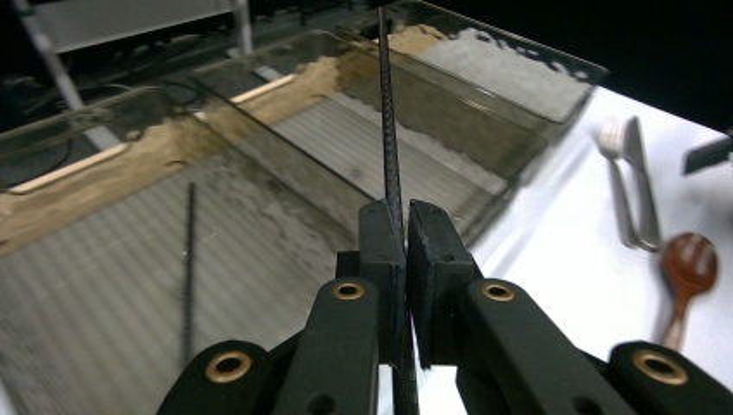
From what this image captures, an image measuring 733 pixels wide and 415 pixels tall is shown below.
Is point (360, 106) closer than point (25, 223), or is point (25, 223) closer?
point (25, 223)

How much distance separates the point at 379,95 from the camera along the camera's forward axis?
0.41 metres

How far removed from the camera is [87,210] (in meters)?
0.30

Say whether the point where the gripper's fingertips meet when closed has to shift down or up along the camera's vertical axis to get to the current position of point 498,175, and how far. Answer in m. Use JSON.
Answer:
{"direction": "up", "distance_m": 0.039}

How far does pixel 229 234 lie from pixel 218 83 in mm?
143

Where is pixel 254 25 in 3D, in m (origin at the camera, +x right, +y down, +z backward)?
(-0.639, -1.047, -2.138)

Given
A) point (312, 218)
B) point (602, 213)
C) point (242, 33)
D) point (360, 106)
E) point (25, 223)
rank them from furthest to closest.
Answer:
point (242, 33)
point (360, 106)
point (602, 213)
point (25, 223)
point (312, 218)

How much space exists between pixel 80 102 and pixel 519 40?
1.57 meters

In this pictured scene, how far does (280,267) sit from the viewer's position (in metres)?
0.28

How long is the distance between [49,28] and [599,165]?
5.431ft

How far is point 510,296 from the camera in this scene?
0.233 ft

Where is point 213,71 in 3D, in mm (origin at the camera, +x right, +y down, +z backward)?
(-135, -120, -330)

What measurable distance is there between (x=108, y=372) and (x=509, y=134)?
33.3cm

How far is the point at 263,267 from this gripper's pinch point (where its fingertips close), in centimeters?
19.0

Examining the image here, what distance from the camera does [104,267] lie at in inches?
10.51

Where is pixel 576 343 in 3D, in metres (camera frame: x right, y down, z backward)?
(0.149, 0.096, -0.264)

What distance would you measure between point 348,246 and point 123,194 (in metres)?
0.21

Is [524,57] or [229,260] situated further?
[524,57]

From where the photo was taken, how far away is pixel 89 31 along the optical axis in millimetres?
1344

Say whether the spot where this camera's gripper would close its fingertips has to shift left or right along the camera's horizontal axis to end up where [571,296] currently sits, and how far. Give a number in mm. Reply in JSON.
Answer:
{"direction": "right", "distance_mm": 149}

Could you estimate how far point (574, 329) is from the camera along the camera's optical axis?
27.0 centimetres

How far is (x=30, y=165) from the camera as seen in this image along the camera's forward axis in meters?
0.27

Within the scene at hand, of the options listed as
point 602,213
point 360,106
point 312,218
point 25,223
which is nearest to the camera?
point 312,218

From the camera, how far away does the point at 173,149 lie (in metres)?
0.33

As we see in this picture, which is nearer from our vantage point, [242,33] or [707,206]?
[707,206]

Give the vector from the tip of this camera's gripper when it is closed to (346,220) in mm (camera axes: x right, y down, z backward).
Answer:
(-24, 1, -153)

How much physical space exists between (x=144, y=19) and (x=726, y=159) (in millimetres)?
1809
